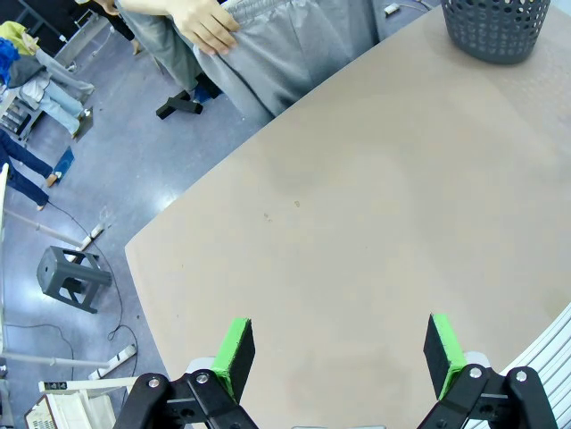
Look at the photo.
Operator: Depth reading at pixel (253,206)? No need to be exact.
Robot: around 0.6 m
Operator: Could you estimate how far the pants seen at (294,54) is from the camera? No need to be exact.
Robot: around 0.6 m
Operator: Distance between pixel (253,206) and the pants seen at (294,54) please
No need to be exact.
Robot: around 0.3 m
